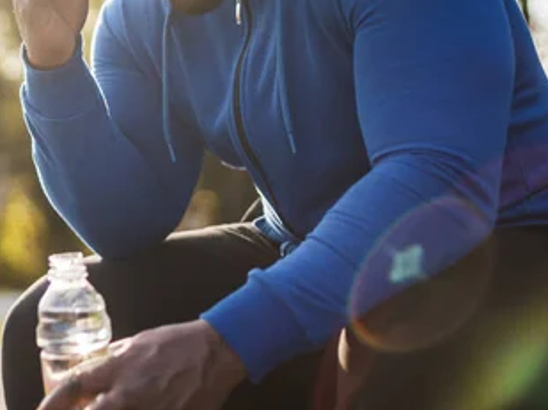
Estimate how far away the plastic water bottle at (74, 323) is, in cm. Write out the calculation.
Edge pixels: (80, 252), (46, 394)
Real size ≈ 29.4 cm
Size in the image = √((80 − 46)² + (394 − 252)²) = 146 px
Focal length ≈ 1190 px
Depth = focal length × real size ÷ size in the image = 1190 × 29.4 ÷ 146 = 239.6 cm
